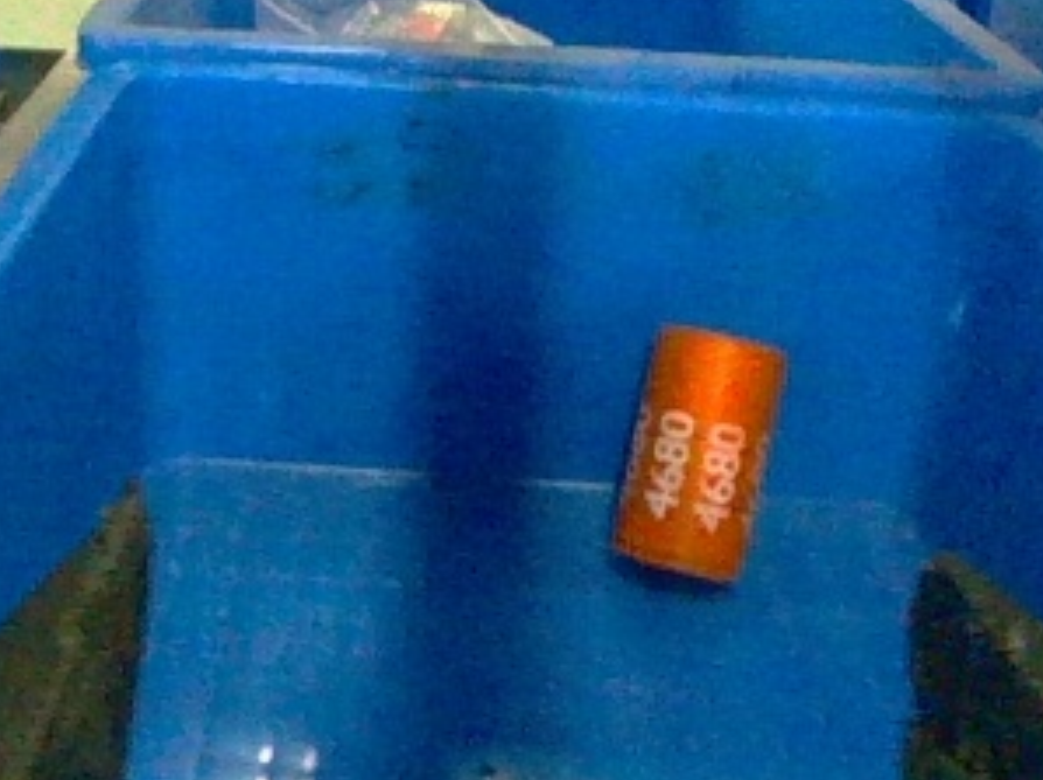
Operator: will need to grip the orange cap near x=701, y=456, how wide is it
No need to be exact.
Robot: 4 cm.
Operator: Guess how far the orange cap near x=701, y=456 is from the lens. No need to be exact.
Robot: 46 cm.
